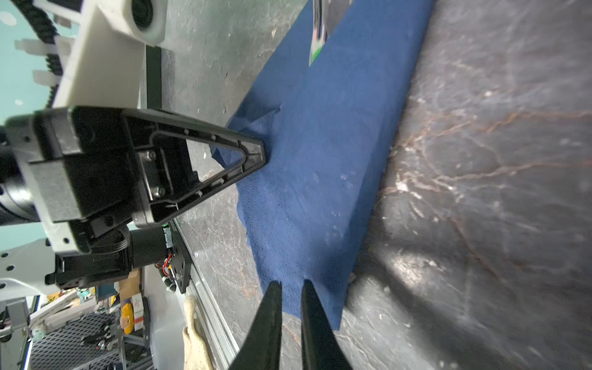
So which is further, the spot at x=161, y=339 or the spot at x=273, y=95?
spot at x=161, y=339
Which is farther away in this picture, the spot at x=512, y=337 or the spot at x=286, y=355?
spot at x=286, y=355
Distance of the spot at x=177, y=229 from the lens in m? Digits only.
0.378
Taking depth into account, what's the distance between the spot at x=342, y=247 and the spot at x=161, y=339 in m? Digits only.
0.668
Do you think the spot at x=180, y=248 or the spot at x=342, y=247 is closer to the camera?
spot at x=342, y=247
